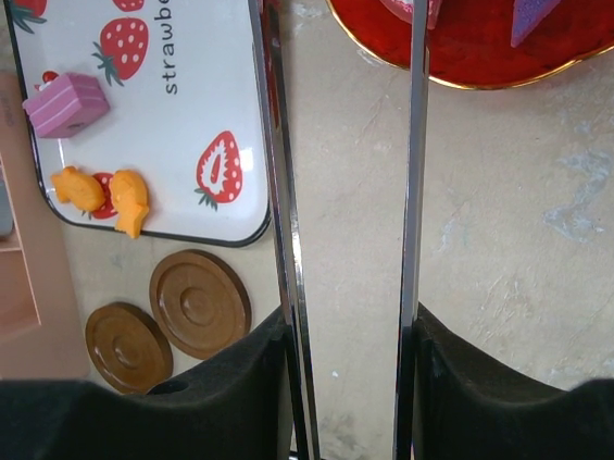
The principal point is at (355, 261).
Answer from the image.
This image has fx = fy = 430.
where's the pink sweet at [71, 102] relative to the fingertips? xyz in centimetres, axes x right, y down, z forward -> (-24.0, -15.0, 20.8)
